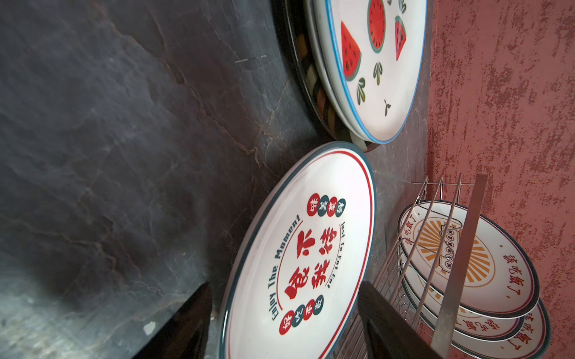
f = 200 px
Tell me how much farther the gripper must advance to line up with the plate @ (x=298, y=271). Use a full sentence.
The gripper's remaining advance to be level with the plate @ (x=298, y=271) is 2.3 inches.
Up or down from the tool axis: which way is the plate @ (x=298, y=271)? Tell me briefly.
The gripper should go down.
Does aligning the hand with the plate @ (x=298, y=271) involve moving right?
yes
